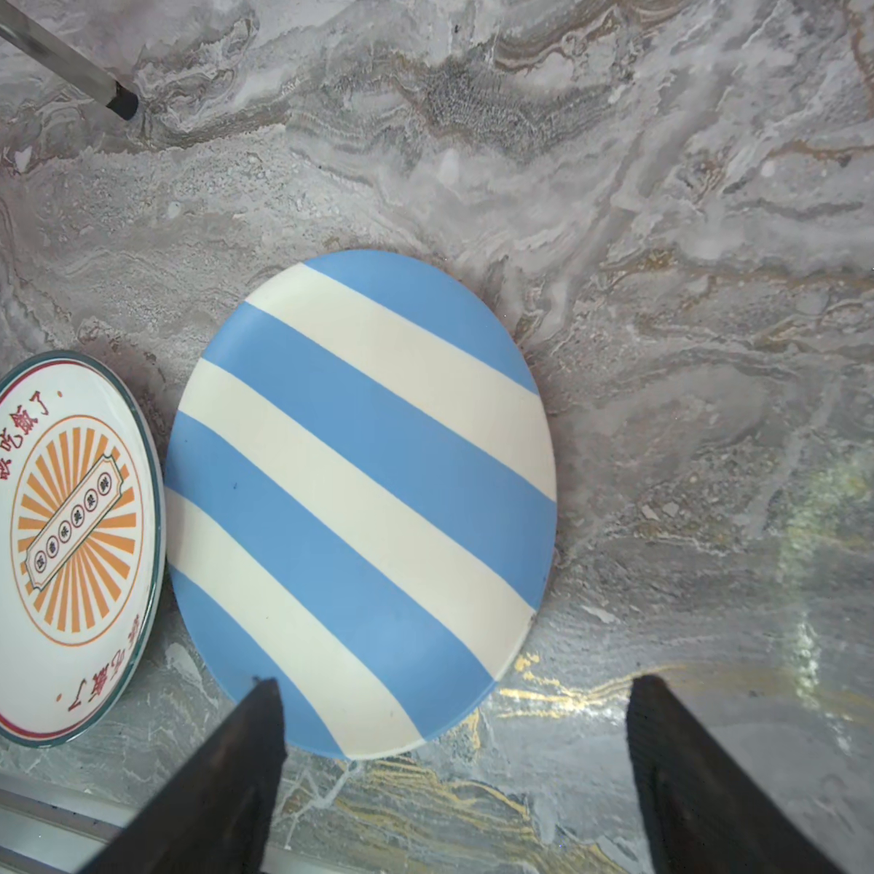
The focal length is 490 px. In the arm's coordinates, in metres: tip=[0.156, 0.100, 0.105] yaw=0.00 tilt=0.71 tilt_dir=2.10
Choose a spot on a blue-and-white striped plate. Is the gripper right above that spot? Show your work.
Blue-and-white striped plate: at (364, 468)
Spot straight below the gripper: (553, 603)
Gap right in the picture ≈ -0.082 m
Gap up in the picture ≈ 0.050 m
Picture right, in the arm's axes = (cos(yaw), sin(yaw)) = (cos(0.00), sin(0.00)) = (1.000, 0.000)
Picture up, in the arm's axes = (-sin(yaw), cos(yaw)) = (0.000, 1.000)
Move = gap right * picture right + gap up * picture up = -0.082 * (1.000, 0.000) + 0.050 * (0.000, 1.000) = (-0.082, 0.050) m
Target = tip + move = (0.156, 0.100) + (-0.082, 0.050) = (0.074, 0.150) m
Length of the move = sqrt((-0.082)^2 + 0.050^2) = 0.096 m
Lined up (within 0.02 m)? 0.096 >= 0.02, so no
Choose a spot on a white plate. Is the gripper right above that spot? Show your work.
White plate: at (53, 508)
Spot straight below the gripper: (553, 603)
Gap right in the picture ≈ -0.302 m
Gap up in the picture ≈ 0.033 m
Picture right, in the arm's axes = (cos(yaw), sin(yaw)) = (cos(0.00), sin(0.00)) = (1.000, 0.000)
Picture up, in the arm's axes = (-sin(yaw), cos(yaw)) = (0.000, 1.000)
Move = gap right * picture right + gap up * picture up = -0.302 * (1.000, 0.000) + 0.033 * (0.000, 1.000) = (-0.302, 0.033) m
Target = tip + move = (0.156, 0.100) + (-0.302, 0.033) = (-0.146, 0.133) m
Length of the move = sqrt((-0.302)^2 + 0.033^2) = 0.304 m
Lined up (within 0.02 m)? 0.304 >= 0.02, so no
